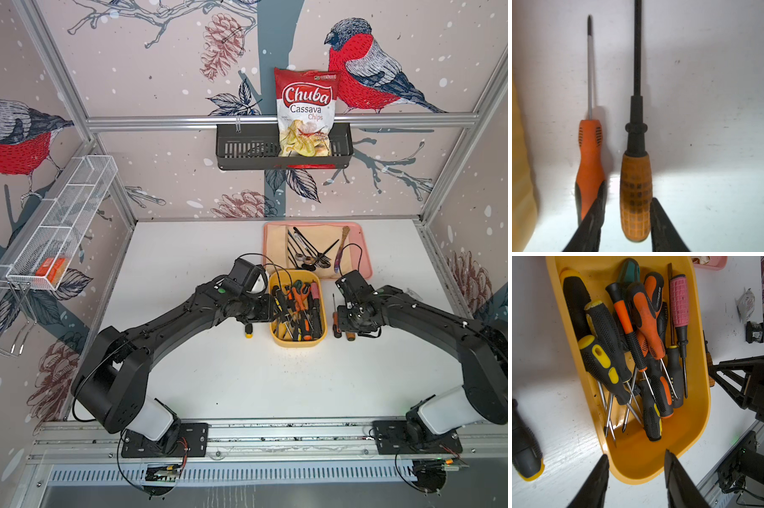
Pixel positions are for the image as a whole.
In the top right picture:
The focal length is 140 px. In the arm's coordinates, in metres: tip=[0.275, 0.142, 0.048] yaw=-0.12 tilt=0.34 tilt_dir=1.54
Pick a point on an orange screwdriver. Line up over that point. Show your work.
Orange screwdriver: pixel (590, 157)
Where the gripper would land: (624, 196)
Error right in the image ≈ -0.026 m
Error up in the image ≈ 0.025 m
Image right, in the arm's axes = (cos(yaw), sin(yaw)) = (cos(-0.12), sin(-0.12)) = (0.993, -0.120)
Image up, in the arm's axes = (-sin(yaw), cos(yaw)) = (0.120, 0.993)
Move = error right · image right + error up · image up = -0.026 · (0.993, -0.120) + 0.025 · (0.120, 0.993) = (-0.023, 0.028) m
Target = tip + move = (0.275, 0.142) + (-0.023, 0.028) = (0.252, 0.170) m
Distance to move = √((-0.023)² + 0.028²) = 0.036 m
Already lined up (within 0.02 m)? 0.036 ≥ 0.02, so no
